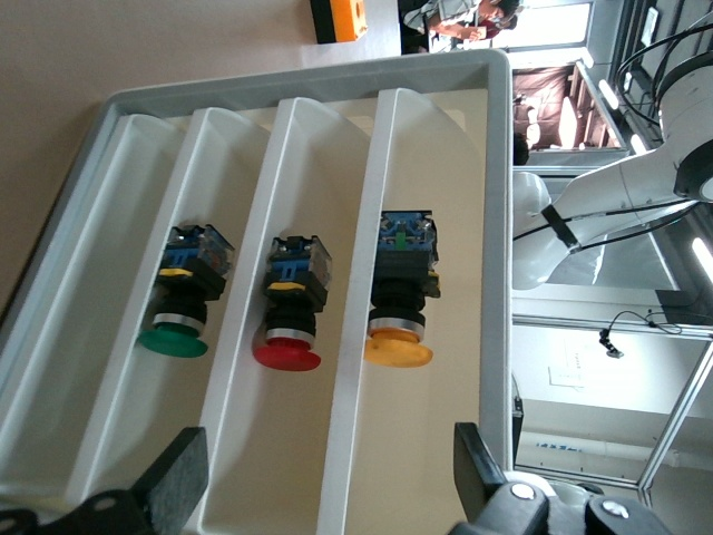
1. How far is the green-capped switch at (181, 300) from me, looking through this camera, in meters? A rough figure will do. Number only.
0.25
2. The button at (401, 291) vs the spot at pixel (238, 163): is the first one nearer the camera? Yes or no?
yes
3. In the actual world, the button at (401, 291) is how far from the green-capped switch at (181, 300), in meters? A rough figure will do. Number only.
0.13
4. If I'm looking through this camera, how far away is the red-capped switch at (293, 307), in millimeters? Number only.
252
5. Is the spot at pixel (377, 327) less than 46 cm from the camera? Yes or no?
yes
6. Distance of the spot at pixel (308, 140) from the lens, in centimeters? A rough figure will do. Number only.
29
